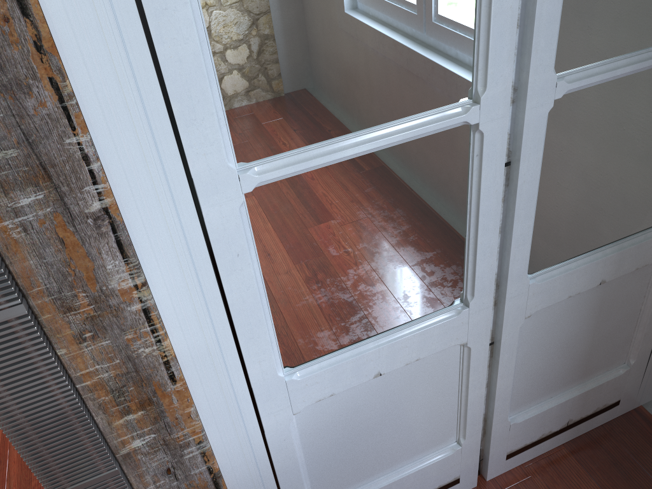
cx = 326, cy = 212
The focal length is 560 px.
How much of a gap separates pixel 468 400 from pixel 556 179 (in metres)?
0.58

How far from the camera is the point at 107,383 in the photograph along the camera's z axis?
2.91 ft

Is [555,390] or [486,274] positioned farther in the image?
[555,390]

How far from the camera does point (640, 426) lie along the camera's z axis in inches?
66.2

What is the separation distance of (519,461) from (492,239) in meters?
0.88

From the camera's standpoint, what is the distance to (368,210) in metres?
0.94

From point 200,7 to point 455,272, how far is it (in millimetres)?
690

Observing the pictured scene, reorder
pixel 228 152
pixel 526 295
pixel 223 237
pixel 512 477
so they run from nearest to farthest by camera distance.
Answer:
pixel 228 152 → pixel 223 237 → pixel 526 295 → pixel 512 477

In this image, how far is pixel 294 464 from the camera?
1.20 meters

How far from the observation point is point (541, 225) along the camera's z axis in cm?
113

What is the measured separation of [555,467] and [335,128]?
131 cm

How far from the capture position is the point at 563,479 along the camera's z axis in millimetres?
1575

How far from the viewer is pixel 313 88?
0.79 metres

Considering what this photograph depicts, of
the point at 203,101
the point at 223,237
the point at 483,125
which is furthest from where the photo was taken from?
the point at 483,125

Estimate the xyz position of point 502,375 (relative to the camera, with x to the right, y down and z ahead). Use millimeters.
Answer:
(419, 385, 1336)

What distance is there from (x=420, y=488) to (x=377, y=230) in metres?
0.86

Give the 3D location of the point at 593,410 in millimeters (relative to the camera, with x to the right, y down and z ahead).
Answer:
(771, 568, 1623)

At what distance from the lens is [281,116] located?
790 millimetres

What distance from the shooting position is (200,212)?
2.63 feet

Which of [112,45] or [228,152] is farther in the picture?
[228,152]

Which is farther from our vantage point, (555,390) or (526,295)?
(555,390)

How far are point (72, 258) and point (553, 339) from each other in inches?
43.9

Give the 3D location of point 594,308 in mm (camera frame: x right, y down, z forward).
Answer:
(654, 233, 1374)
